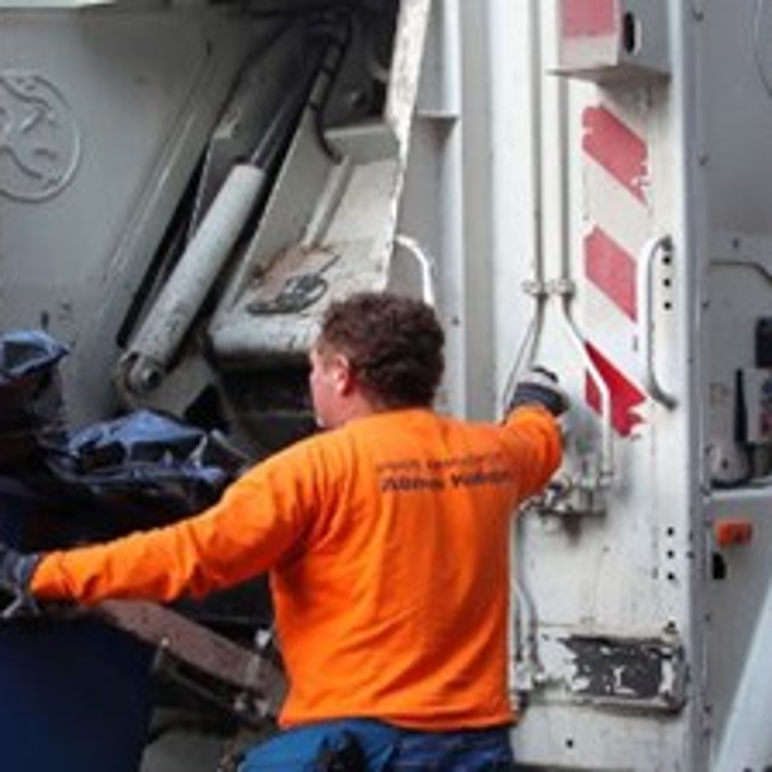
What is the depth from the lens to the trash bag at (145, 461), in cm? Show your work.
Edges: (53, 438), (221, 495)
Real size across the line of sight ≈ 32.2 cm
Size in the image = √((221 - 53)² + (495 - 438)²) = 177 px
Focal length ≈ 2030 px
Depth = focal length × real size / size in the image = 2030 × 32.2 / 177 = 369.3 cm
